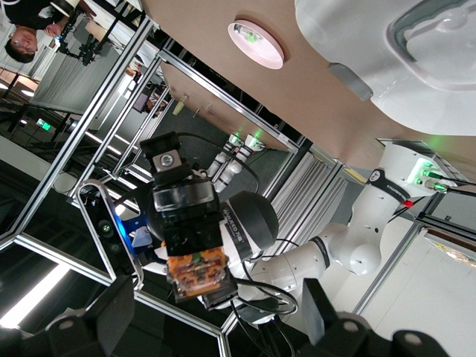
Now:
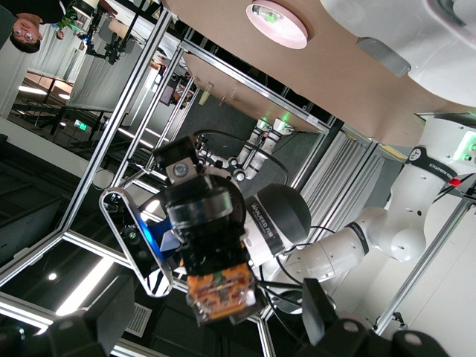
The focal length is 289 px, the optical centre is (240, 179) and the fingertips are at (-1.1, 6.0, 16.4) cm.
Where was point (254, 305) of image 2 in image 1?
[230, 286]
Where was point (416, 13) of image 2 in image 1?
[378, 47]
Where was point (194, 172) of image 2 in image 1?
[179, 163]
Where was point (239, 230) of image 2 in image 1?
[219, 216]
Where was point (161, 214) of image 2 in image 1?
[130, 215]
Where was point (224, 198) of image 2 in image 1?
[207, 187]
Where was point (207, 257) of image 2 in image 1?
[188, 238]
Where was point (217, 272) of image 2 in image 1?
[196, 252]
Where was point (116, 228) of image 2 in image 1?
[90, 220]
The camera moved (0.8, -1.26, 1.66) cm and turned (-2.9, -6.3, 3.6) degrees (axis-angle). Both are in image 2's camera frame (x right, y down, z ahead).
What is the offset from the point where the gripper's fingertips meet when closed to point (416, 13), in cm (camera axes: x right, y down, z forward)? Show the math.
Match in image 1: (378, 47)
Lens distortion: small
Without the rotation = (378, 47) rotated by (2.9, 6.3, -3.6) degrees = (414, 10)
Parallax in y = 10 - 13 = -3 px, too small to triangulate
Depth by eye ≈ 23.1 cm
Right of the camera ≈ 14.3 cm
Down from the camera ≈ -13.5 cm
Offset = (right, down, depth) - fingertips = (14.3, -13.5, 23.1) - (-1.1, 6.0, 16.4) = (15.4, -19.5, 6.7) cm
Between the fingers? no
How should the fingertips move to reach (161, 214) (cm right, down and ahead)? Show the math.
Match in image 1: (130, 215)
Lens distortion: small
Without the rotation = (130, 215) rotated by (2.9, 6.3, -3.6) degrees = (167, 205)
Parallax in y = 205 - 214 = -9 px, too small to triangulate
Depth by eye ≈ 39.3 cm
Right of the camera = (x - centre x) × depth / focal length = (161 - 240) × 39.3 / 289 = -10.7 cm
Down from the camera = (y - centre y) × depth / focal length = (214 - 179) × 39.3 / 289 = 4.8 cm
Offset = (right, down, depth) - fingertips = (-10.7, 4.8, 39.3) - (-1.1, 6.0, 16.4) = (-9.6, -1.2, 22.9) cm
Between the fingers? no
